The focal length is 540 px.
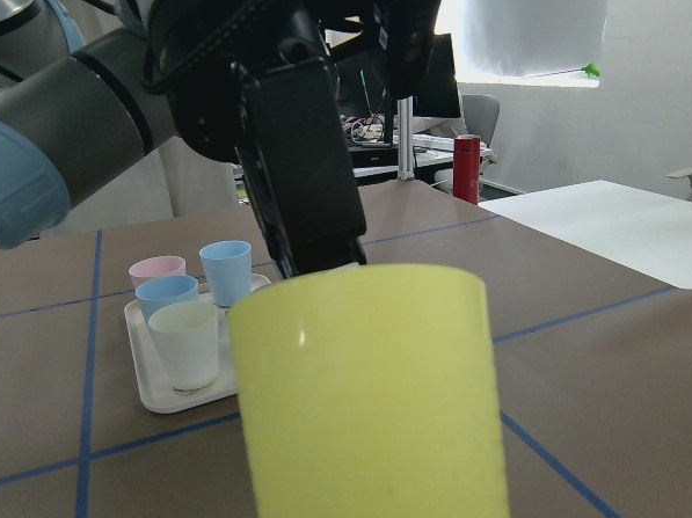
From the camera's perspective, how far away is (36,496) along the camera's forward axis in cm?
47.9

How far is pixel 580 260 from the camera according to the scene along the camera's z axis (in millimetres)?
897

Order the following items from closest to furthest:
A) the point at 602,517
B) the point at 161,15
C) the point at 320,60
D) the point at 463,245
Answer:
the point at 320,60 < the point at 161,15 < the point at 602,517 < the point at 463,245

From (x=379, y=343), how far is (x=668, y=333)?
67.3cm

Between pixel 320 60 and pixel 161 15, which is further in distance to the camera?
pixel 161 15

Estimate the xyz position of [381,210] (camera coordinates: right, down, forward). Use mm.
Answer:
(82, -111, 1222)

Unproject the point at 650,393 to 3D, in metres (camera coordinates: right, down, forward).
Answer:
(0.319, 0.141, 0.566)

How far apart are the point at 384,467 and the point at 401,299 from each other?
40mm

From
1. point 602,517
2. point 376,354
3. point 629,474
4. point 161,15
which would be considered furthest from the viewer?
point 629,474

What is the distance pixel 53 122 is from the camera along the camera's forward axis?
31.3 centimetres

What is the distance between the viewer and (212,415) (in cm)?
57.2

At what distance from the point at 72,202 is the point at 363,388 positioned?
28.3 centimetres

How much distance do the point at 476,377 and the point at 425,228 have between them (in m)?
0.96

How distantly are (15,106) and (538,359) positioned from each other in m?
0.57

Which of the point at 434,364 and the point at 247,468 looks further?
the point at 247,468

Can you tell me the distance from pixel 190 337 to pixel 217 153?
356 millimetres

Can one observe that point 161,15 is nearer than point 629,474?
Yes

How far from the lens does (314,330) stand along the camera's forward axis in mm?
132

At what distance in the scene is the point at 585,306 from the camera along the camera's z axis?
2.454 feet

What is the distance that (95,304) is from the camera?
0.85 meters

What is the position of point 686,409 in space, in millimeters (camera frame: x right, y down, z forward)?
(339, 150, 538)

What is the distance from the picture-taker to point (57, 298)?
2.879 feet

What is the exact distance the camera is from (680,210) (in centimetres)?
140.4
